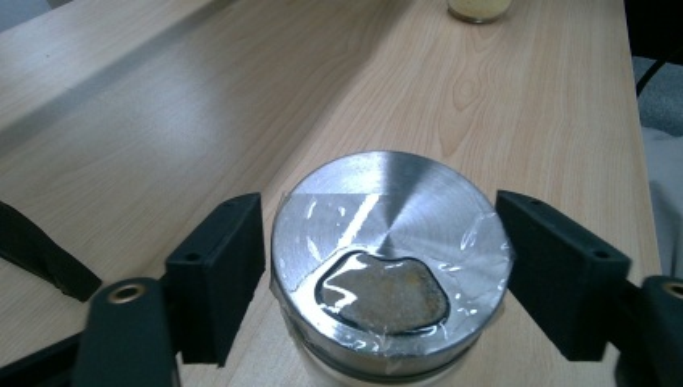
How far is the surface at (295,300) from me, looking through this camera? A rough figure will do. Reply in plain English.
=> The estimated depth of the surface at (295,300) from the camera is 0.08 m.
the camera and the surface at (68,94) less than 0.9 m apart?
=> yep
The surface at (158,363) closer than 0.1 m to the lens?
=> yep
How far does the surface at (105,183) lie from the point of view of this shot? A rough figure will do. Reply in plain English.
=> The surface at (105,183) has a depth from the camera of 0.32 m.
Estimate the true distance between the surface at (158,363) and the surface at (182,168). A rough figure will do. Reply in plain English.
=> The estimated distance from the surface at (182,168) to the surface at (158,363) is 0.31 m.
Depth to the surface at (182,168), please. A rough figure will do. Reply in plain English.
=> The surface at (182,168) is at a depth of 0.33 m.
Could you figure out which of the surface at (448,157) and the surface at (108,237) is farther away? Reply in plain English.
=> Looking at the surface at (448,157) and the surface at (108,237), the one further back is the surface at (448,157).
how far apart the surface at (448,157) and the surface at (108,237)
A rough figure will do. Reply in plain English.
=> Taking depth into account, the surface at (448,157) and the surface at (108,237) are 0.30 m apart.
